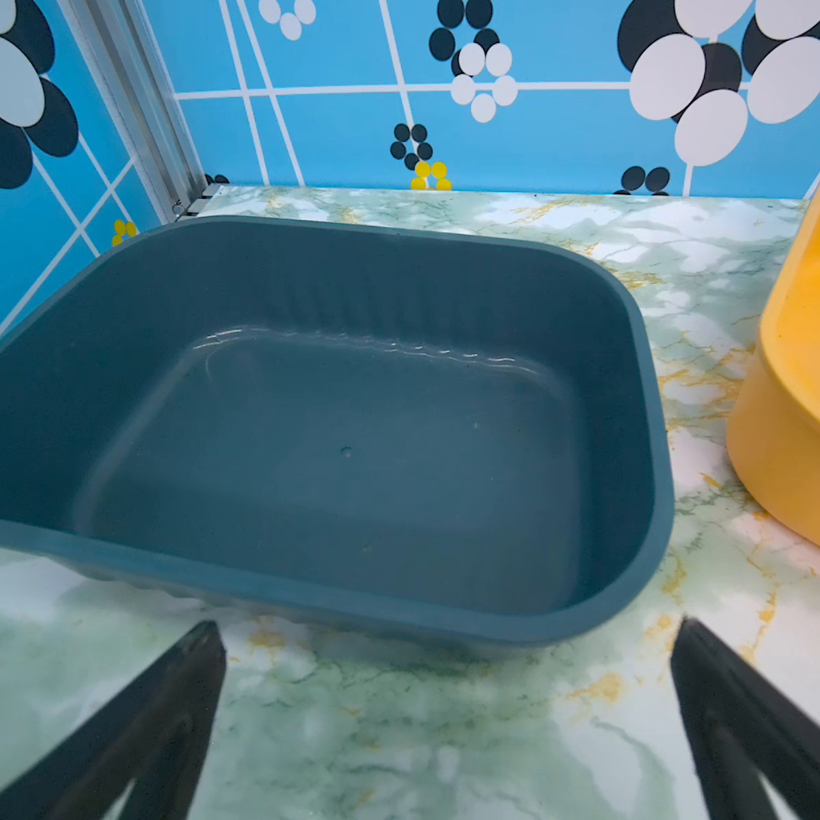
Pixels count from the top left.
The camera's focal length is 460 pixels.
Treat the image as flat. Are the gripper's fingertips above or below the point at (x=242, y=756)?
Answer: Above.
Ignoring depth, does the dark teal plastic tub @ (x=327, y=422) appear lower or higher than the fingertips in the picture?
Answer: Higher.
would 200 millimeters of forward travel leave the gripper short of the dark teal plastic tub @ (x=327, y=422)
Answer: Nope.
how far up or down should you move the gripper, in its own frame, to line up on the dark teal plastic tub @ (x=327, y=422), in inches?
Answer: Down by 1.3 inches.
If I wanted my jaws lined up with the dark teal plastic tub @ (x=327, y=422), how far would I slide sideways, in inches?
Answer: Left by 2.2 inches.
